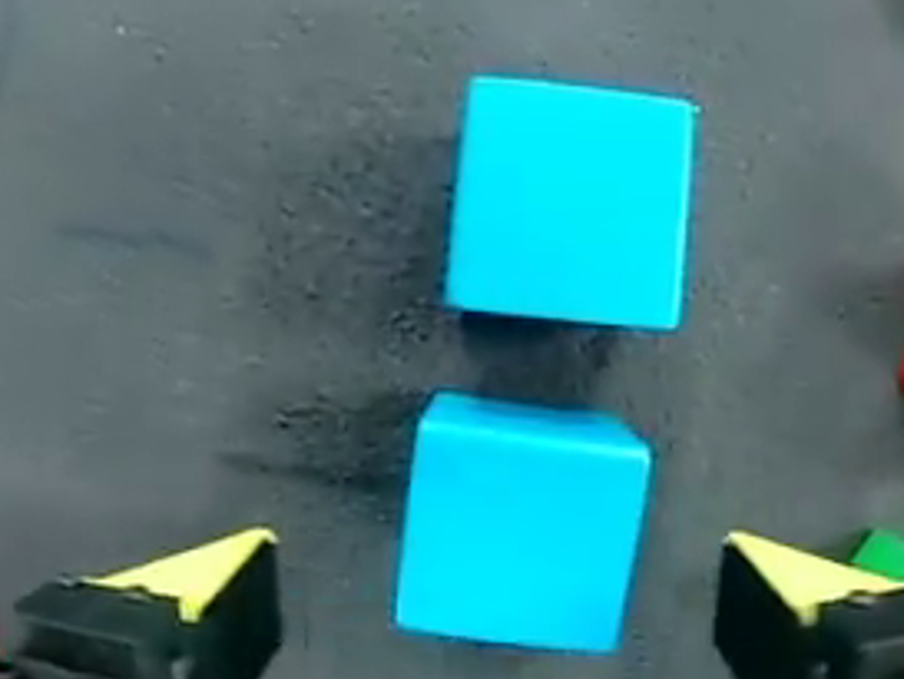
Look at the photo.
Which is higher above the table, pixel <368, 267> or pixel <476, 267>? pixel <476, 267>
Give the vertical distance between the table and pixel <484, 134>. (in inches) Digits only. 1.2
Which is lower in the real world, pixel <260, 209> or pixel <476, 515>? pixel <260, 209>
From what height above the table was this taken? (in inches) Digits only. 4.6
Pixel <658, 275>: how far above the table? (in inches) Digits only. 1.2
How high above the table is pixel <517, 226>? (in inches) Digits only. 1.2
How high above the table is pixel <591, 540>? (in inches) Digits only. 1.2
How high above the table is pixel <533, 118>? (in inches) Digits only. 1.2
